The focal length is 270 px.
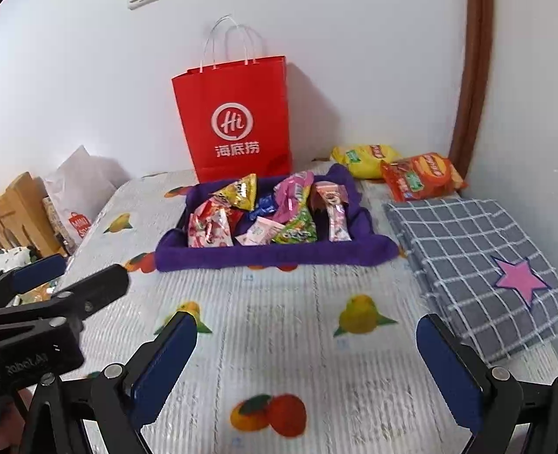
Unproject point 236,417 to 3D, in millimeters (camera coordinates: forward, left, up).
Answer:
(237, 52, -205)

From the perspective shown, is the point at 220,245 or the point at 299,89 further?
the point at 299,89

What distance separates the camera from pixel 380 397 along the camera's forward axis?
0.24 meters

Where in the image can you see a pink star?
[522, 278]

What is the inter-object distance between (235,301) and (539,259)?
0.52 m

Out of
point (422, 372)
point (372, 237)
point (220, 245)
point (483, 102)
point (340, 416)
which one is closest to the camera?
point (340, 416)

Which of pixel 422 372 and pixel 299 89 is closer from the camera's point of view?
pixel 422 372

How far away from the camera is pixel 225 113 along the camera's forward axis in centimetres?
50.2

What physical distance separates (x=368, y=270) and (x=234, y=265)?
8.10 inches

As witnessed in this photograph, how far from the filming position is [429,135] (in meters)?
0.63

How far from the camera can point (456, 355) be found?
69 millimetres

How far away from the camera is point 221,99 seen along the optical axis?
48.1cm

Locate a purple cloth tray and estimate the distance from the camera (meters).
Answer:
[276, 253], 0.398 meters

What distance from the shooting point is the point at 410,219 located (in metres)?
0.41

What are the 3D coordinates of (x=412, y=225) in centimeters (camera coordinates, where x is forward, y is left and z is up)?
(40.2, -21.6, 0.3)

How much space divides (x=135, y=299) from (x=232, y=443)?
0.883 feet

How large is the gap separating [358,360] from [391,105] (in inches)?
23.24

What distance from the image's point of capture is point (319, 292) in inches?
14.33

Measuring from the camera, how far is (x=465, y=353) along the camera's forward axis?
69 mm
